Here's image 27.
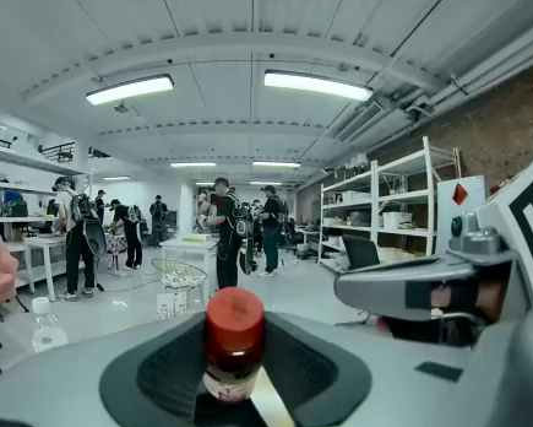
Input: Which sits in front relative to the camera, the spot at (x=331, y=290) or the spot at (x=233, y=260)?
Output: That would be the spot at (x=233, y=260).
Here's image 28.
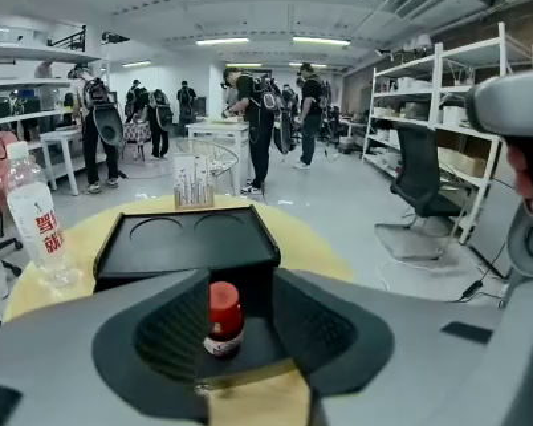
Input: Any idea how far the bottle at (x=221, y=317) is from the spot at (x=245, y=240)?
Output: Roughly 14cm.
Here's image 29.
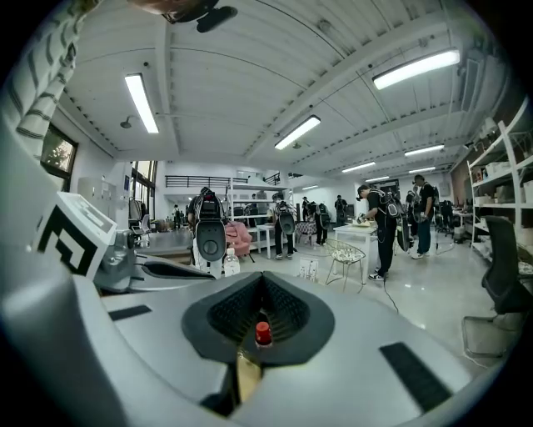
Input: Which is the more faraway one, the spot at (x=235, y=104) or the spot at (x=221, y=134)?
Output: The spot at (x=221, y=134) lies farther out.
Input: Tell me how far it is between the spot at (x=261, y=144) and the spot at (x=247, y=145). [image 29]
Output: I get 57cm.
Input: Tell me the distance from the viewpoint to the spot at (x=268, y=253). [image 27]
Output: It's roughly 340cm from the lens.
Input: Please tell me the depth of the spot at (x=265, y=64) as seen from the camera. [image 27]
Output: 187cm or so.
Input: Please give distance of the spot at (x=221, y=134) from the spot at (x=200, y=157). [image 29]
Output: They're about 102cm apart.
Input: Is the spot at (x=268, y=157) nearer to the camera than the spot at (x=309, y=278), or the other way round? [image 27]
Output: The spot at (x=309, y=278), it seems.
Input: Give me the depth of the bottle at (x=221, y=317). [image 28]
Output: Its depth is about 17cm.
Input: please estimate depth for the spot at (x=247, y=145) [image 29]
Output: That's 309cm.
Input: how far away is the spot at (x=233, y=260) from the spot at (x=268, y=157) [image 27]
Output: It comes to 334cm.
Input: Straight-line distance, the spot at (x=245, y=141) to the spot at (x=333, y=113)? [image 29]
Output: roughly 207cm
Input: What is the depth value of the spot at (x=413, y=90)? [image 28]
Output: Its depth is about 224cm.
